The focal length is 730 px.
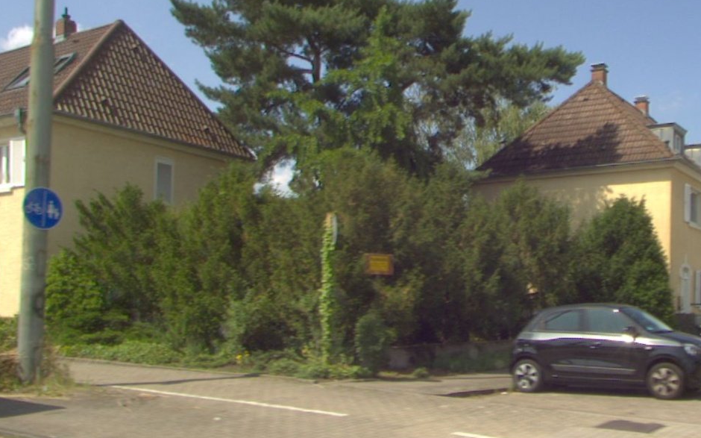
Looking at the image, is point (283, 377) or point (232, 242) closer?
point (283, 377)

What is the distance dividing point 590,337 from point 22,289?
53.3ft

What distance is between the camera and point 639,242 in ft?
71.7

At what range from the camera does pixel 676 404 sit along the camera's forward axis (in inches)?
408

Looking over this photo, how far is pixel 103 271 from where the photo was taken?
18.8 metres

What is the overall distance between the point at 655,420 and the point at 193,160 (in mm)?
19837

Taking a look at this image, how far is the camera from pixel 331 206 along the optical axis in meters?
15.1

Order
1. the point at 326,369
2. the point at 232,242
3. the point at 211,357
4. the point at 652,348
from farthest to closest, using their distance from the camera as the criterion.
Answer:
the point at 232,242
the point at 211,357
the point at 326,369
the point at 652,348

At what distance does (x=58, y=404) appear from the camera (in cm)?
925

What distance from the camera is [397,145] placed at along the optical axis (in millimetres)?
22199

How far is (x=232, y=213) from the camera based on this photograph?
17.3 m

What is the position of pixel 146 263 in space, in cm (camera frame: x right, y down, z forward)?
(-477, 106, 1816)

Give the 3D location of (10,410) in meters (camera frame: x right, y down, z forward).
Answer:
(-3.86, 2.13, 8.86)

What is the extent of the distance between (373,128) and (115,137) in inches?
307

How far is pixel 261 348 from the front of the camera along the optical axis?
15.8 meters

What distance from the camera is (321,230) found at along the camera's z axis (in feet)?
47.5

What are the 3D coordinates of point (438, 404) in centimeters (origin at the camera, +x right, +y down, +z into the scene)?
(114, 230, 925)

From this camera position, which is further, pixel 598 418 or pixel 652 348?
pixel 652 348

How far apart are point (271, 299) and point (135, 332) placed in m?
3.74

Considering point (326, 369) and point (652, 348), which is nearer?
point (652, 348)

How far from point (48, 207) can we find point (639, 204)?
18.0m

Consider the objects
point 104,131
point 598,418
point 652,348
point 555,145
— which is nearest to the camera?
point 598,418

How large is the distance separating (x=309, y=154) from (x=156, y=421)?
14.1 meters
